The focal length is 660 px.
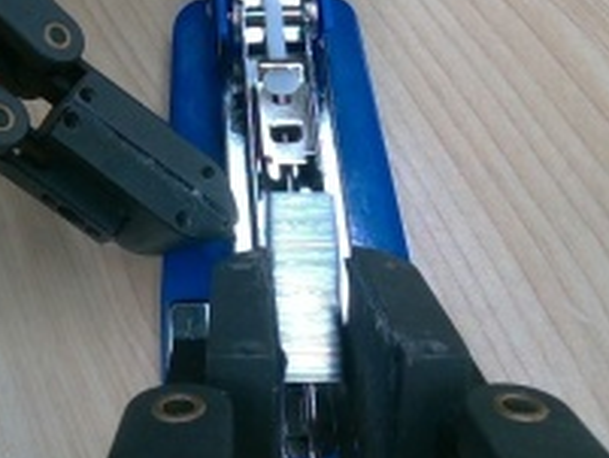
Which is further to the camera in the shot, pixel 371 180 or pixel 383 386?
pixel 371 180

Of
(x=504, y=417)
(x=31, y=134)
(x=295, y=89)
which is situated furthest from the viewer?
(x=295, y=89)

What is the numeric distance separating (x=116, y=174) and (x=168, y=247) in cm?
1.7

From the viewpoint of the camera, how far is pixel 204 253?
14.1 cm

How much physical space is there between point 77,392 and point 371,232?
0.246 ft

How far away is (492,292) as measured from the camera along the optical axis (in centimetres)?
16.1

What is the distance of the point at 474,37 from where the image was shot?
190mm

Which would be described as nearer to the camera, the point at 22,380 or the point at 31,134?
the point at 31,134

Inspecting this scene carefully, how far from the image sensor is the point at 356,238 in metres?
0.147

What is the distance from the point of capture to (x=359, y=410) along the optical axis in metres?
0.088

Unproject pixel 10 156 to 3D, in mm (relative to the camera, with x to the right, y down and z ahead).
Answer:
(-51, -13, 112)

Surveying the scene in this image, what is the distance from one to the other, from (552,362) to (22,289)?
12.5 cm

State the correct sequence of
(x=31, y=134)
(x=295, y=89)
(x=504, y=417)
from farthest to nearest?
(x=295, y=89)
(x=31, y=134)
(x=504, y=417)

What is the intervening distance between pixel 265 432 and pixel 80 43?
0.265 ft

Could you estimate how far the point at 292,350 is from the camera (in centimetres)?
9.3

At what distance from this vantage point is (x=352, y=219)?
150 mm

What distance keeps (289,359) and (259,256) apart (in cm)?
1.5

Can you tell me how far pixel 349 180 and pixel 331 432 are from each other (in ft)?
0.227

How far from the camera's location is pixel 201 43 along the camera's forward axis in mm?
168

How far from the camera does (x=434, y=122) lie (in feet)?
0.585

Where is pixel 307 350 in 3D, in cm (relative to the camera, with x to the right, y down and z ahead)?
(0.0, 1.7, 9.3)

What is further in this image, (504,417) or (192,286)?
(192,286)

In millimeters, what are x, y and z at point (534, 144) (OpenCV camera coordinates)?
(60, -22, 178)
